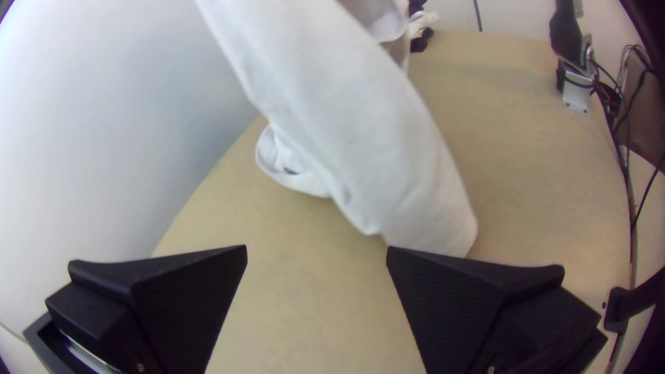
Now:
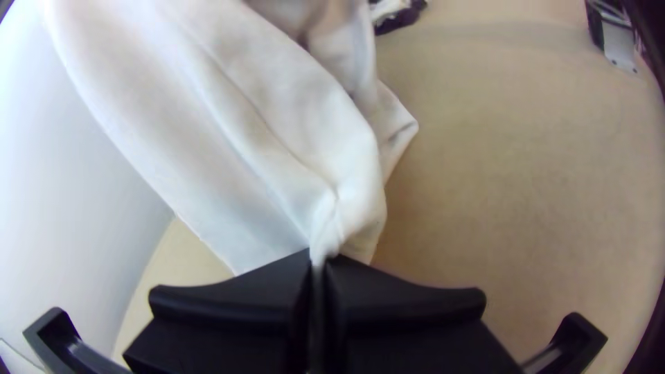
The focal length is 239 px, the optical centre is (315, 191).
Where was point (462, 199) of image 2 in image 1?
[457, 171]
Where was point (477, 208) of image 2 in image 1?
[464, 176]
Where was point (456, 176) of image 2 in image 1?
[454, 160]
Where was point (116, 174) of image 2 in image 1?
[143, 137]
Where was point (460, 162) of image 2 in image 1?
[456, 153]
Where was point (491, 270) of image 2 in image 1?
[473, 204]
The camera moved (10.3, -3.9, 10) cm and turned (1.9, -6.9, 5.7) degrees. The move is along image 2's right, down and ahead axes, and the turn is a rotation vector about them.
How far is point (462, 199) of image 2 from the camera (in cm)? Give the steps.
In image 1: (457, 171)
Lens distortion: too large to triangulate
Depth by eye ≈ 12.7 cm
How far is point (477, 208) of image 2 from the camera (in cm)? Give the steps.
In image 1: (464, 176)
Lens distortion: too large to triangulate
Depth by eye ≈ 11.8 cm
